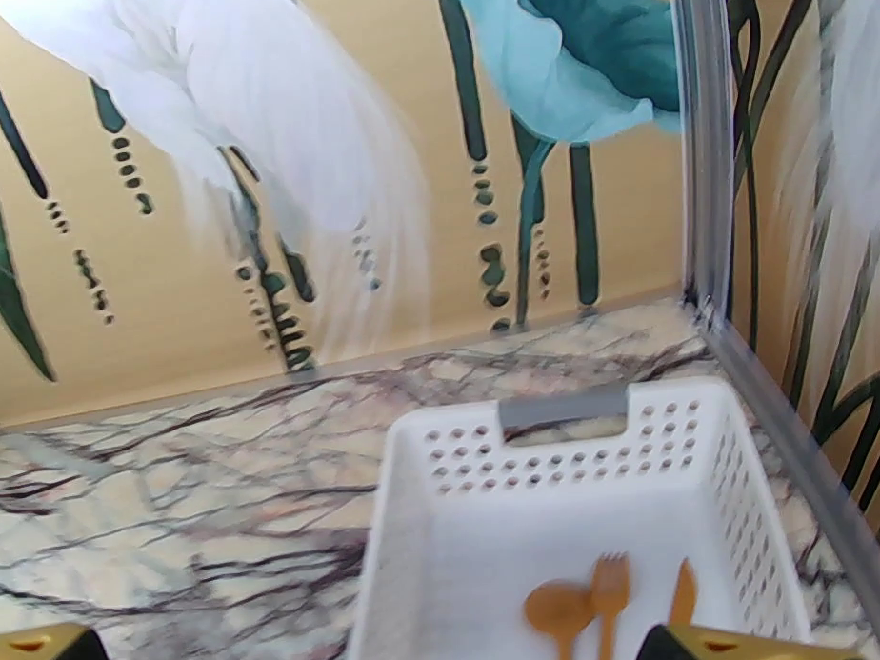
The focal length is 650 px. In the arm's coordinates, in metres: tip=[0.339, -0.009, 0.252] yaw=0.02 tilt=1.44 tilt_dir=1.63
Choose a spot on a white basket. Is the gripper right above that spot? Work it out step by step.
White basket: pixel (553, 437)
Going straight down, the gripper lands: below the picture
Error right in the picture ≈ 0.057 m
Error up in the picture ≈ 0.220 m
Picture right, in the arm's axes = (cos(yaw), sin(yaw)) = (cos(0.02), sin(0.02)) = (1.000, 0.020)
Picture up, in the arm's axes = (-sin(yaw), cos(yaw)) = (-0.020, 1.000)
Move = error right × picture right + error up × picture up = 0.057 × (1.000, 0.020) + 0.220 × (-0.020, 1.000) = (0.053, 0.221) m
Target = tip + move = (0.339, -0.009) + (0.053, 0.221) = (0.392, 0.212) m
Distance to move = √(0.053² + 0.221²) = 0.227 m
Lined up (within 0.02 m)? 0.227 ≥ 0.02, so no
